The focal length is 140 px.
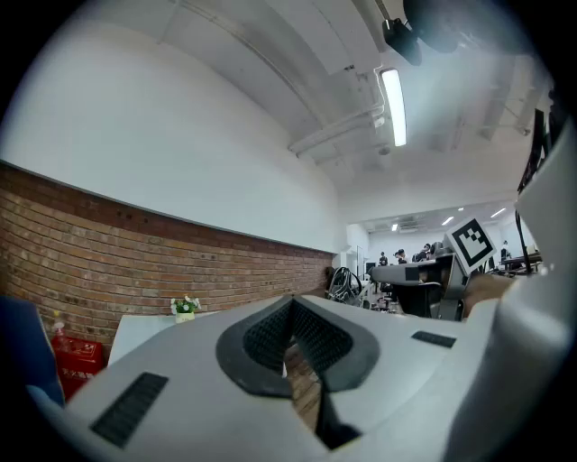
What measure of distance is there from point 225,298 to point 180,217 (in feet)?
2.409

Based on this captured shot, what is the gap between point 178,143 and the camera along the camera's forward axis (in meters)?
0.705

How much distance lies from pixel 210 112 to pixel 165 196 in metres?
0.866

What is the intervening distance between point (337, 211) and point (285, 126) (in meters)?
2.016

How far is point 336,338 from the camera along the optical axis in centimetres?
6.1

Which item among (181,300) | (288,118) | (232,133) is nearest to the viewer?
(181,300)

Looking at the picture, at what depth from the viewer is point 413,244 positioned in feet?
15.518

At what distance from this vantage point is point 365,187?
8.884 ft

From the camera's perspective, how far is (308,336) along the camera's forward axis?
8.2 cm

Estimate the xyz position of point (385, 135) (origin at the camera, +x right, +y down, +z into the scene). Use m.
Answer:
(1.519, -1.465, 1.602)

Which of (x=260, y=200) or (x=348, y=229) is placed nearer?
(x=260, y=200)

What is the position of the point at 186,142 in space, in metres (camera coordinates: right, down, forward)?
(-0.739, -0.637, 0.751)

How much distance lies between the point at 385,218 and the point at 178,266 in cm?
321.5

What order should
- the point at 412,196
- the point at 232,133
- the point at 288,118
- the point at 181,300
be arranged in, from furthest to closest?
the point at 412,196
the point at 288,118
the point at 232,133
the point at 181,300

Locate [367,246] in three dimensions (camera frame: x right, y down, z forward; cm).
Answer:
(368.4, 80.0, 577.1)

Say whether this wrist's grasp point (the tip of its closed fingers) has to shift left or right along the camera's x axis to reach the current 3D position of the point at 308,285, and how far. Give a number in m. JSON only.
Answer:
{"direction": "right", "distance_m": 0.310}

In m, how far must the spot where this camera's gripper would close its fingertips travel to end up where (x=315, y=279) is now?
2.216

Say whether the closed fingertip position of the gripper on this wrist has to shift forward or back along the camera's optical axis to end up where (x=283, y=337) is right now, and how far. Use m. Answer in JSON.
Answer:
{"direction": "back", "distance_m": 0.020}

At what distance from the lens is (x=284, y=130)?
5.706 feet

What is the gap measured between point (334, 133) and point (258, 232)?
60.92 inches

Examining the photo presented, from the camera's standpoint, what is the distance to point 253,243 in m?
1.321

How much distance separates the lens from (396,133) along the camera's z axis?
1.292 meters

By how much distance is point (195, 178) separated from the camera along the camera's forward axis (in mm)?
814

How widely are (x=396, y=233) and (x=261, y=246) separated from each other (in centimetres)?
651.6

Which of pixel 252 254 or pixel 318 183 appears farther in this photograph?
pixel 318 183

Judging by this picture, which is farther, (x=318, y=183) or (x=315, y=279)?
(x=318, y=183)

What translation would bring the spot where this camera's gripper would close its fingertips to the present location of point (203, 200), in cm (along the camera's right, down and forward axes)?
(-60.2, -25.6, 74.7)
